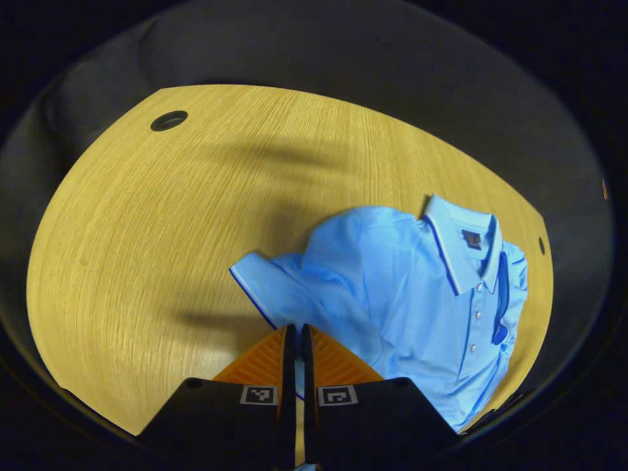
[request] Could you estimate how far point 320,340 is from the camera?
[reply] about 113 millimetres
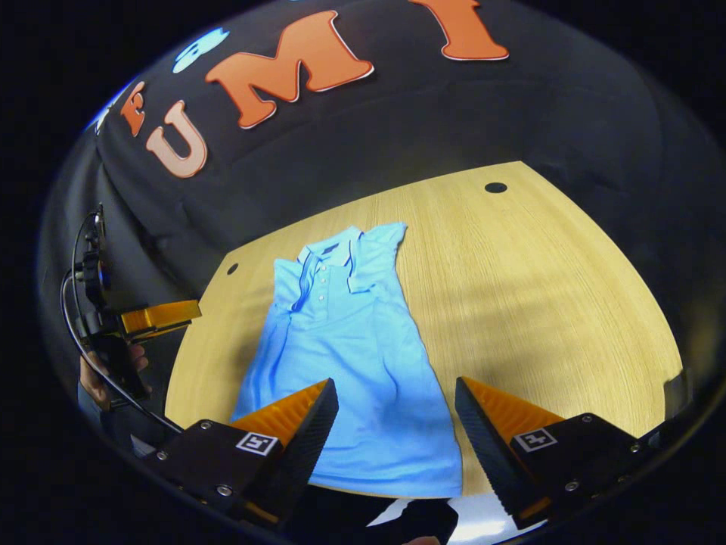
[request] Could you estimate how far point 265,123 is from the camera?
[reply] about 454 millimetres
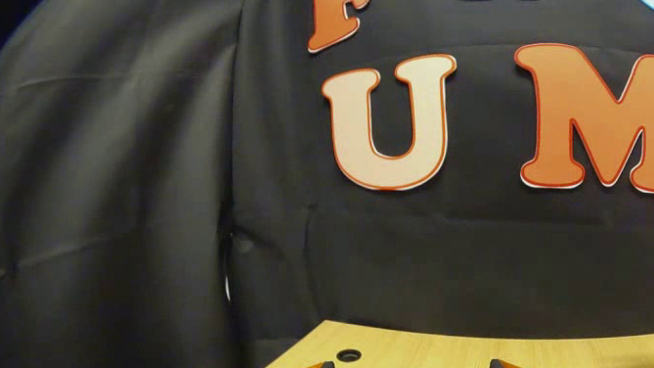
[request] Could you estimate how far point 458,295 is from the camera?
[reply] about 573 millimetres
